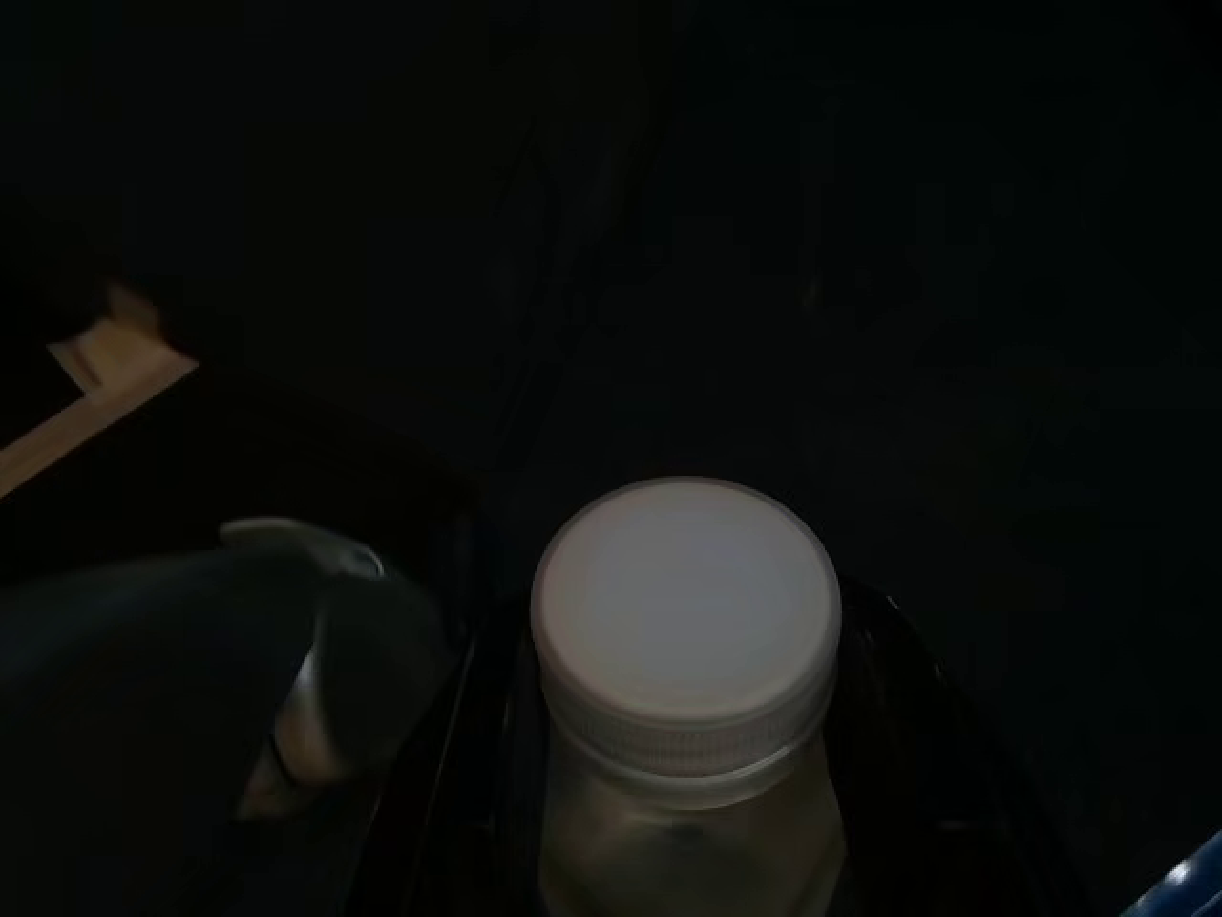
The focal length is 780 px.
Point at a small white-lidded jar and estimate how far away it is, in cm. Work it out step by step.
Location: (684, 602)
Edges: (547, 698), (830, 696)
Span in the image = sqrt((830 - 547)**2 + (698 - 696)**2) = 283 px
Real span ~ 2.9 cm
Distance = focal length * real span / span in the image = 780 * 2.9 / 283 = 8.0 cm
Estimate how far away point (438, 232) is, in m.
0.571
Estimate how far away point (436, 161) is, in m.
0.568
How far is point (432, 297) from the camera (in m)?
0.572
